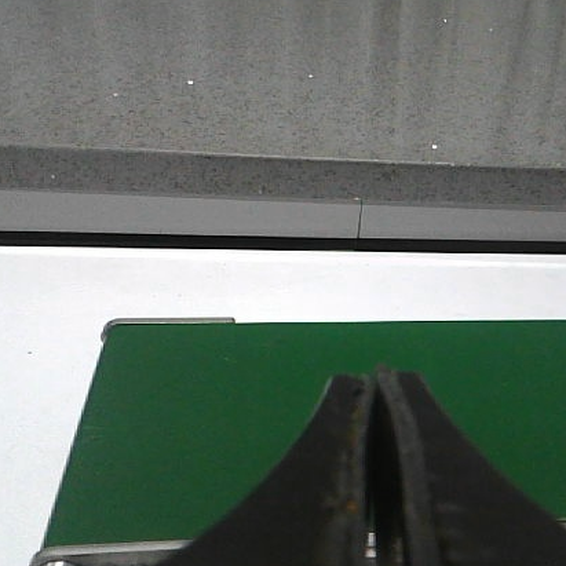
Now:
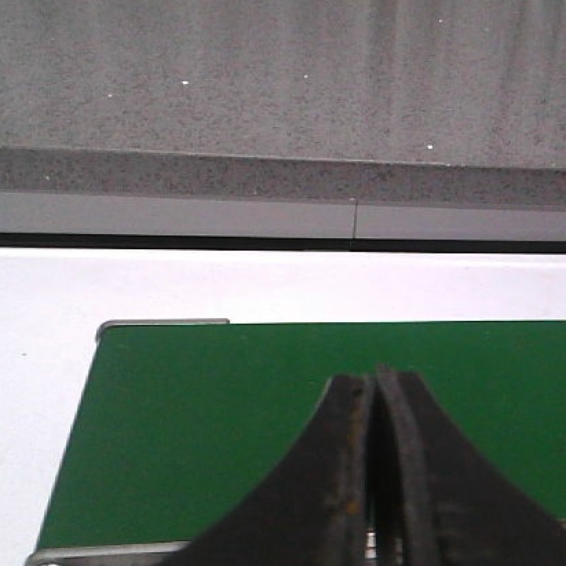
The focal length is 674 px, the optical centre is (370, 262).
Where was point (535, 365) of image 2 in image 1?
[539, 365]
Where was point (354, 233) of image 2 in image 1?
[359, 233]
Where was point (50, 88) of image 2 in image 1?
[55, 87]
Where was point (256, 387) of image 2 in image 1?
[262, 386]
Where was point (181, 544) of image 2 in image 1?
[184, 542]
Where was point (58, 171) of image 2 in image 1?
[64, 170]
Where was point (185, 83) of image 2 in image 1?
[190, 82]
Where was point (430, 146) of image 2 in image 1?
[435, 146]
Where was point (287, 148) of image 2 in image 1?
[292, 147]
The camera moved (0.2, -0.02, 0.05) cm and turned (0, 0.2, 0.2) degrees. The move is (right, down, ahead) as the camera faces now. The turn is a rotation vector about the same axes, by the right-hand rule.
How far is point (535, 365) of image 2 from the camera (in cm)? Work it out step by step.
In image 1: (539, 365)
Lens distortion: small
Without the rotation = (539, 365) rotated by (0, -0.2, -0.2) degrees = (537, 364)
Disparity in x = 537 − 535 = 2 px, too small to triangulate
Depth ≈ 42.5 cm
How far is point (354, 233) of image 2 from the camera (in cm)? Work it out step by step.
In image 1: (359, 233)
Lens distortion: small
Without the rotation = (359, 233) rotated by (0, -0.2, -0.2) degrees = (357, 233)
Disparity in x = 357 − 354 = 3 px, too small to triangulate
Depth ≈ 63.0 cm
